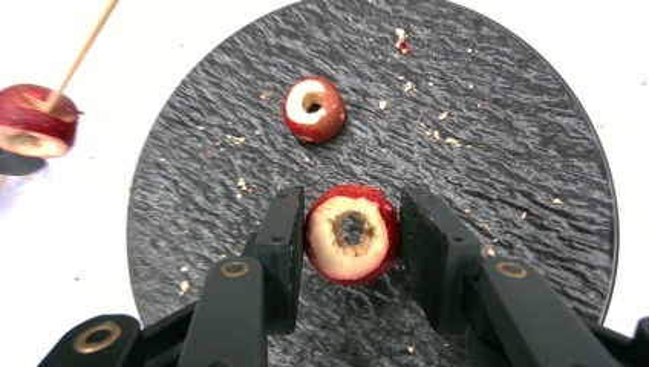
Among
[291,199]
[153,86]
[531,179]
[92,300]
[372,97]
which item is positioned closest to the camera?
[291,199]

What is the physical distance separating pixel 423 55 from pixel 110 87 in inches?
7.76

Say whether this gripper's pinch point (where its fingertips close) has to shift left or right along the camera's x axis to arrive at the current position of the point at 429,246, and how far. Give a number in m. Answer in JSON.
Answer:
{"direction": "right", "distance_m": 0.017}

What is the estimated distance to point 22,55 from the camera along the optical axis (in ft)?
0.796

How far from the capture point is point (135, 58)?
21.8cm

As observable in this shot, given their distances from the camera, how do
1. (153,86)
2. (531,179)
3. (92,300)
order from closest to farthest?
(531,179) → (92,300) → (153,86)

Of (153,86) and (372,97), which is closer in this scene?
(372,97)

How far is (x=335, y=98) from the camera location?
0.151m

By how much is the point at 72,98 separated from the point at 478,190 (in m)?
0.257

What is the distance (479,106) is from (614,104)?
0.202 ft

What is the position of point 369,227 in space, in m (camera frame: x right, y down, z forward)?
(0.014, 0.013, 0.099)

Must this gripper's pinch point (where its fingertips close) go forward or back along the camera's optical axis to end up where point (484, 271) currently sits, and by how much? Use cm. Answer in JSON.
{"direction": "back", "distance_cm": 4.7}

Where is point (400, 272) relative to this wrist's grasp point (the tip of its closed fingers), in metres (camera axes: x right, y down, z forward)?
(0.025, 0.030, 0.032)

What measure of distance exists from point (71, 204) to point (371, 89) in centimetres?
19.4

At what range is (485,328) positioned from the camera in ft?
0.207

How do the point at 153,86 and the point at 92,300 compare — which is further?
the point at 153,86

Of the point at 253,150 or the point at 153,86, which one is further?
the point at 153,86

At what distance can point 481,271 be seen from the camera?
67mm

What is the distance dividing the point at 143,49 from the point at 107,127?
0.057 m

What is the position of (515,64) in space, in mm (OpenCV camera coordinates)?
(82, -51, 141)

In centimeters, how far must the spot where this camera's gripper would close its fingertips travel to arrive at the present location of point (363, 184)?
4.6

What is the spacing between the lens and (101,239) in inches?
7.66

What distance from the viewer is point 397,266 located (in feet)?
0.476

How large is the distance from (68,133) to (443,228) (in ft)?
0.474

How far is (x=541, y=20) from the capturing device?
16.2 centimetres

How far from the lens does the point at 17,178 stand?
0.219m

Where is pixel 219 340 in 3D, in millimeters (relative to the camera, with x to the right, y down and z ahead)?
(-15, 23, 50)
